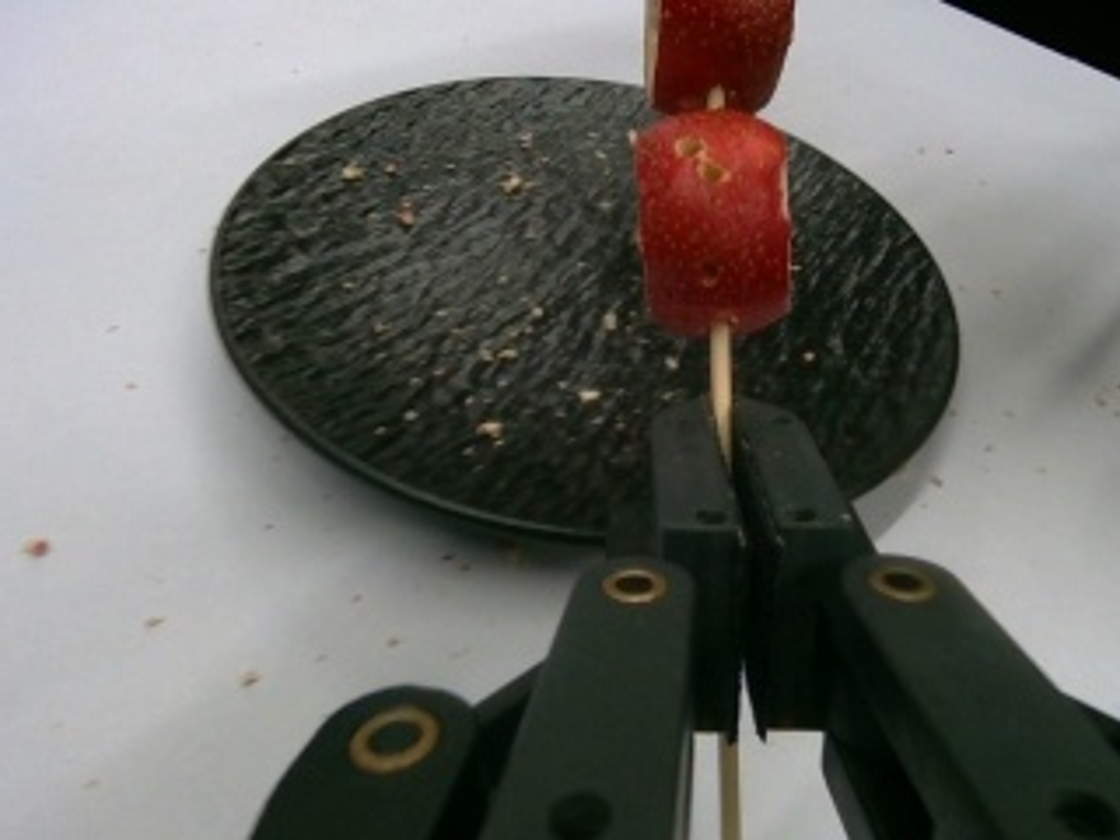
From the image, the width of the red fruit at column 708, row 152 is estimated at 18 mm.
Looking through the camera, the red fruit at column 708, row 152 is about 92 mm away.
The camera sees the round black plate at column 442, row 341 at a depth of 200 mm.
